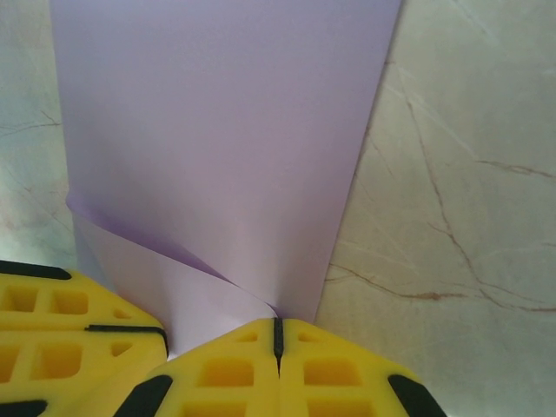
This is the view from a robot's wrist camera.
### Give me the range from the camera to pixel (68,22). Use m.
Estimated at 0.098 metres.

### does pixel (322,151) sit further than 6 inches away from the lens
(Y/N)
N.

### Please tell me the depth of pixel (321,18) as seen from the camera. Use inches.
2.6 inches.

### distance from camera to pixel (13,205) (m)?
Close to 0.148 metres.

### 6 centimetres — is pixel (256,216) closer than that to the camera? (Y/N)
N.

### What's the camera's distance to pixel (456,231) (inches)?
Approximately 2.7 inches.

